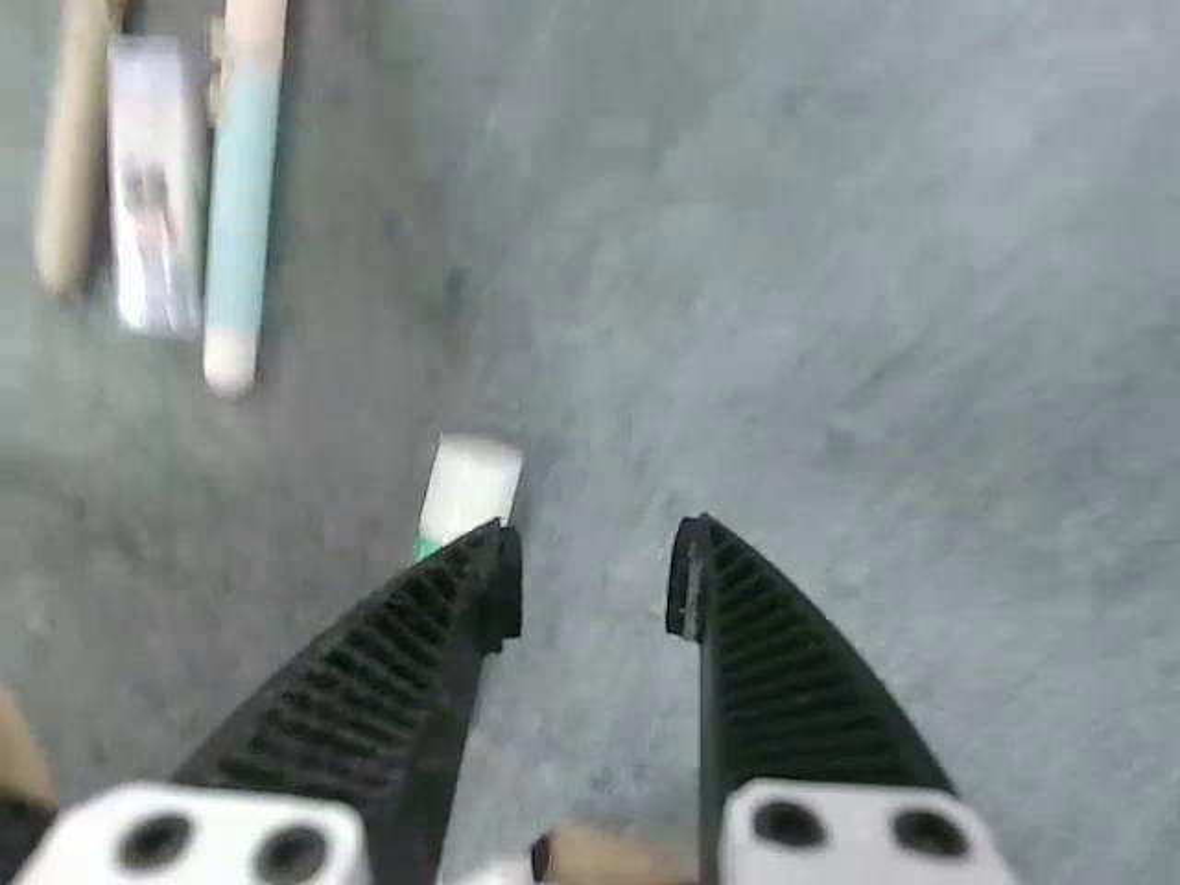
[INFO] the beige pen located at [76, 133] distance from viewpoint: 17.4 centimetres
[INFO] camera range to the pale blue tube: 16.8 centimetres
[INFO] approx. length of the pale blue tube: 7.0 centimetres
